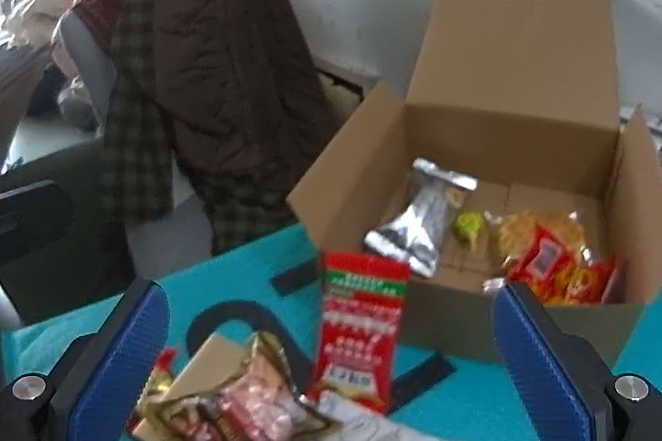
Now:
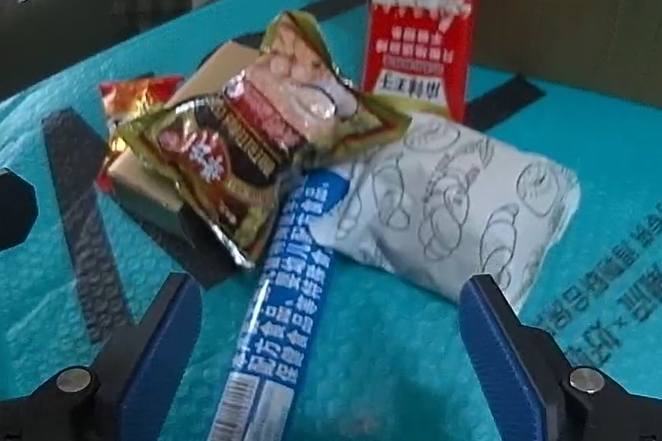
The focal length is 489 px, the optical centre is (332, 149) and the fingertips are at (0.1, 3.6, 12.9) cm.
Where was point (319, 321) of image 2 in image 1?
out of view
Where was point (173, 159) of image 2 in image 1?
[182, 436]
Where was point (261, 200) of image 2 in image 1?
out of view
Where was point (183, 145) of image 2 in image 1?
[189, 430]
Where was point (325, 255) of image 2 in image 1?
out of view
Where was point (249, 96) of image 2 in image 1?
[235, 408]
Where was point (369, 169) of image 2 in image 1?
out of view
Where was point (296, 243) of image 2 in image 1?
out of view
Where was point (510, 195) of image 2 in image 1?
out of view
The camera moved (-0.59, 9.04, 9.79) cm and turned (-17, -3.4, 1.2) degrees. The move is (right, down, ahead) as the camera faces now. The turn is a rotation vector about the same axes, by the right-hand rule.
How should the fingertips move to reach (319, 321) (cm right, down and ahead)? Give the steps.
In image 1: out of view, so can't triangulate
Estimated depth ≈ 17.2 cm
Right of the camera ≈ -0.5 cm
Down from the camera ≈ 6.3 cm
From the fingertips = (right, down, depth) − fingertips = (-0.5, 6.3, 17.2) − (0.1, 3.6, 12.9) = (-0.6, 2.7, 4.3) cm
Between the fingers? no
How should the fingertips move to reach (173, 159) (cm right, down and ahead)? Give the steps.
In image 1: (182, 436)
Lens distortion: too large to triangulate
Estimated depth ≈ 19.4 cm
Right of the camera ≈ -6.6 cm
Down from the camera ≈ 0.4 cm
From the fingertips = (right, down, depth) − fingertips = (-6.6, 0.4, 19.4) − (0.1, 3.6, 12.9) = (-6.7, -3.2, 6.5) cm
Between the fingers? no
